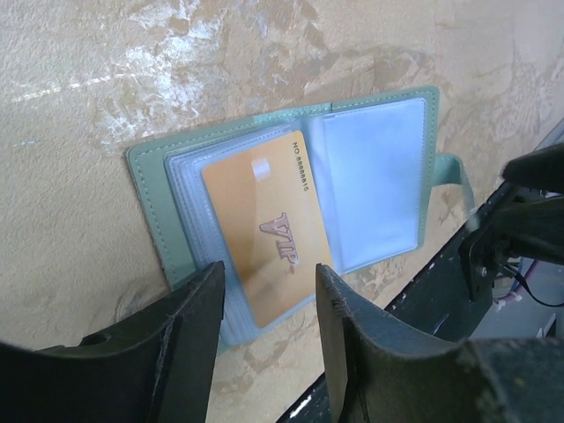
1. The strap at pixel x=449, y=167: left or right of the hand? Reply in plain English.
To center on the strap at pixel x=449, y=167, the arm must translate right.
2. How far apart are the fingertips and the gold credit card at pixel x=261, y=189? Reply in plain English.
The gold credit card at pixel x=261, y=189 is located 37 mm from the end effector's fingertips.
3. Measured only along the gripper's pointing direction, how far away from the fingertips is the strap at pixel x=449, y=167? Reply in plain English.
The fingertips would draw level with the strap at pixel x=449, y=167 after a forward move of 140 mm.
